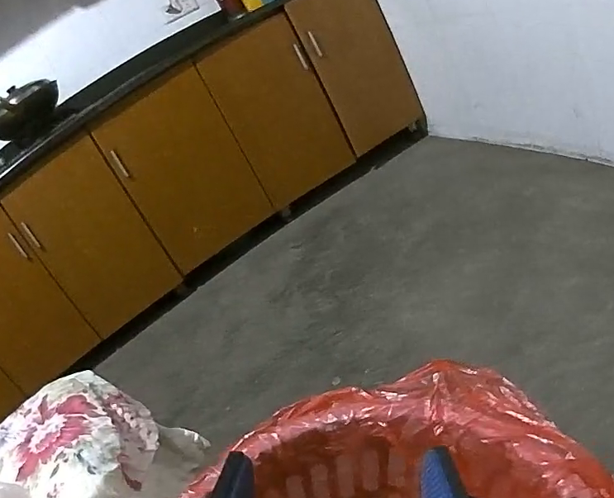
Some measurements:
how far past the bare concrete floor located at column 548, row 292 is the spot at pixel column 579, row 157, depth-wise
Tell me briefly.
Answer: The spot at pixel column 579, row 157 sits 40 cm further back.
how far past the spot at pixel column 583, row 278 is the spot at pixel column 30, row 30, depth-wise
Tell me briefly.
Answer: The spot at pixel column 30, row 30 sits 80 cm further back.
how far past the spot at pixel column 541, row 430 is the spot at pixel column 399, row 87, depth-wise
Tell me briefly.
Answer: The spot at pixel column 399, row 87 sits 174 cm further back.
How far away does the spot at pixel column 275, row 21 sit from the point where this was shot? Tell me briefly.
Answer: About 170 cm.
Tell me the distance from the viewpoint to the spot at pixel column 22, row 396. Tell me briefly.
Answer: The spot at pixel column 22, row 396 sits about 161 cm away.
